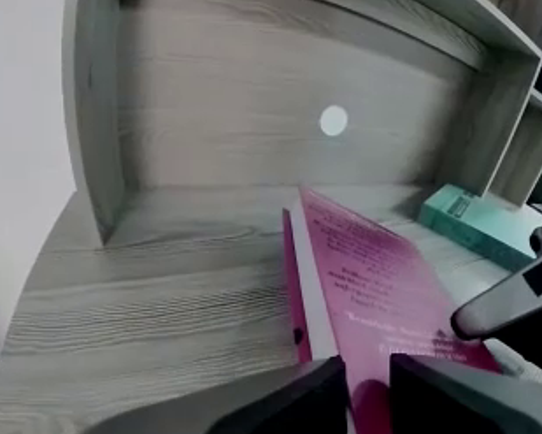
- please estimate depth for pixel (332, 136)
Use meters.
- 0.420m
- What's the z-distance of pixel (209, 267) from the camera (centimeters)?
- 26.5cm
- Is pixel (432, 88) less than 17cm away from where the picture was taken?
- no
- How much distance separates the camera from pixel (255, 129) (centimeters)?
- 38.7cm
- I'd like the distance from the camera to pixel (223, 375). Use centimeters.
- 17.3cm
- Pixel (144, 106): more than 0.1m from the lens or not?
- yes
